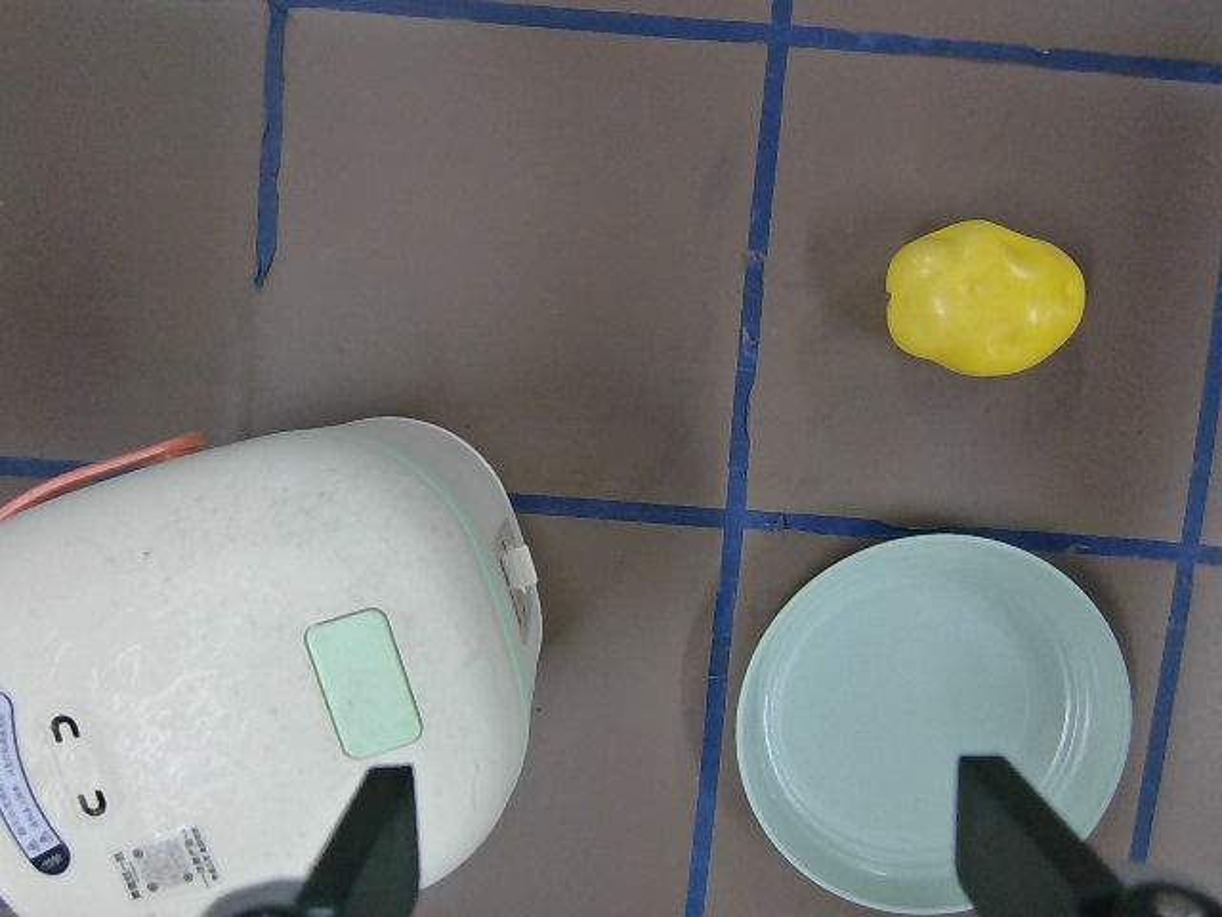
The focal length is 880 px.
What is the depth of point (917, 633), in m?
0.454
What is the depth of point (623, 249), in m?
0.439
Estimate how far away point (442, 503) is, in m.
0.290
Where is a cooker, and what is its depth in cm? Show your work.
Pixel: (249, 650)
Endpoints: (271, 436), (271, 879)
Size in the image = 879 − 436 = 443 px
True size ≈ 14.1 cm
Distance from the camera = focal length × true size ÷ size in the image = 880 × 14.1 ÷ 443 = 28.0 cm
